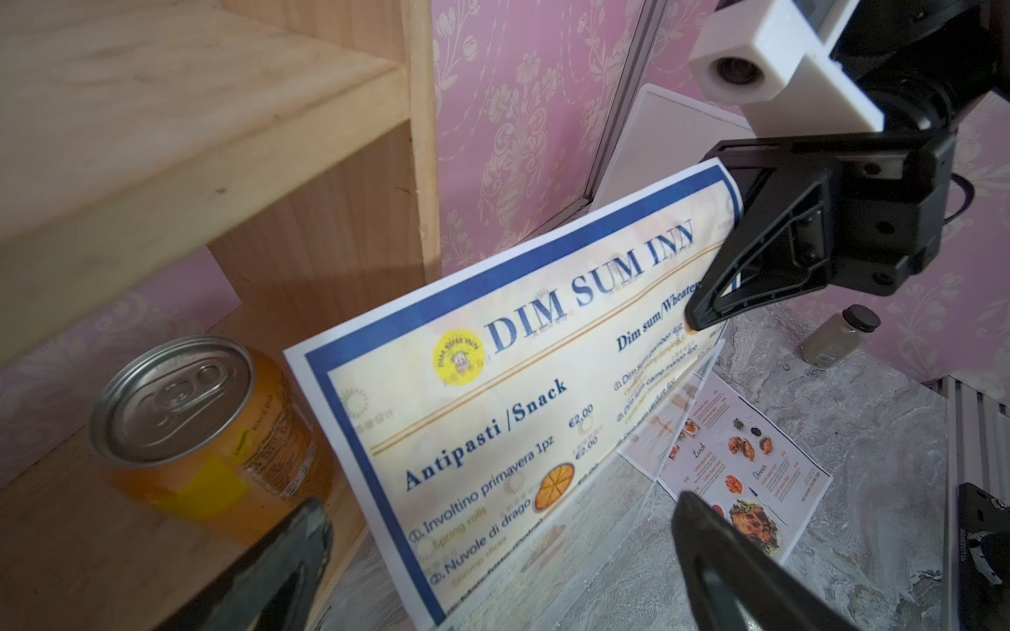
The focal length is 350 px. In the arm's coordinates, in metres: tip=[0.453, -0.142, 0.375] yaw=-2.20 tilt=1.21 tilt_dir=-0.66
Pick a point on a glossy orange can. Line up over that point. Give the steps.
Glossy orange can: at (205, 443)
Going straight down, the gripper lands at: (489, 550)
Error right in the picture: about -0.105 m
Error up in the picture: about 0.026 m
Picture right, in the arm's axes = (cos(yaw), sin(yaw)) = (cos(-2.20), sin(-2.20)) = (-0.589, -0.808)
Picture up, in the arm's axes = (-sin(yaw), cos(yaw)) = (0.808, -0.589)
Move = error right * picture right + error up * picture up = -0.105 * (-0.589, -0.808) + 0.026 * (0.808, -0.589) = (0.083, 0.070) m
Target = tip + move = (0.453, -0.142) + (0.083, 0.070) = (0.536, -0.072) m
Distance to move = sqrt(0.083^2 + 0.070^2) = 0.109 m
Lined up before moving (within 0.02 m)? 0.109 >= 0.02, so no
